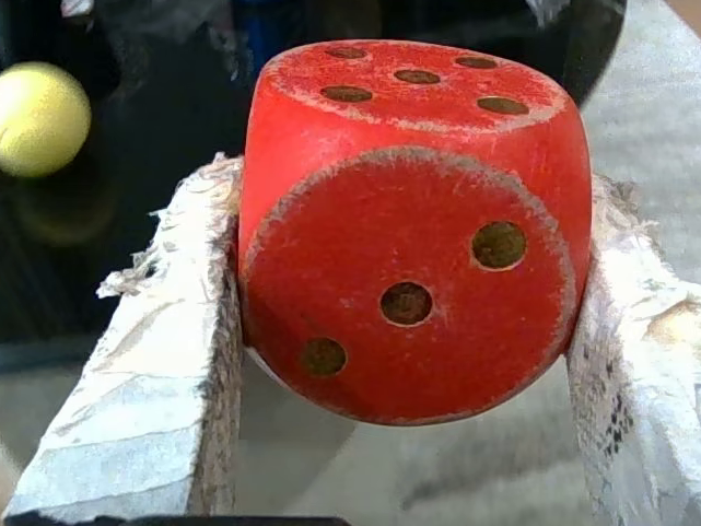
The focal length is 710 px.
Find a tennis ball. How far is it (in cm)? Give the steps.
Pixel: (32, 118)
Edges: (0, 168), (64, 71)
Apparent size = sqrt((64 - 0)^2 + (168 - 71)^2) = 116 px
Real size ≈ 6.9 cm
Depth = focal length * real size / apparent size = 710 * 6.9 / 116 = 42.2 cm
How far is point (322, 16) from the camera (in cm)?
56.4
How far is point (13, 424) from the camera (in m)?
0.801
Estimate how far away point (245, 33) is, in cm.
55.1
